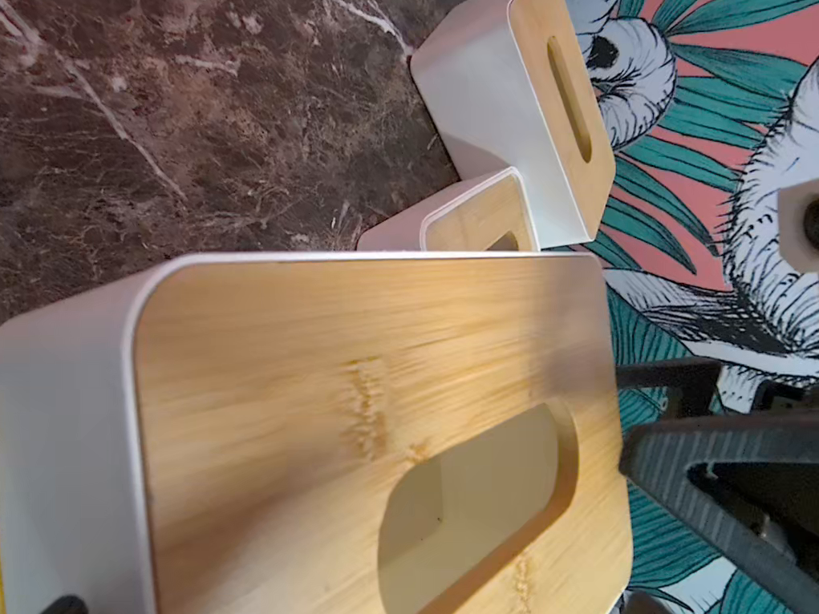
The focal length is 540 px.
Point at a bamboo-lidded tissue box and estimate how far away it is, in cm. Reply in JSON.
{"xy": [500, 73], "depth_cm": 42.6}
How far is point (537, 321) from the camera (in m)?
0.178
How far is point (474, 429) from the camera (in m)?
0.150
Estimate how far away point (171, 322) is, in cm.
9.0
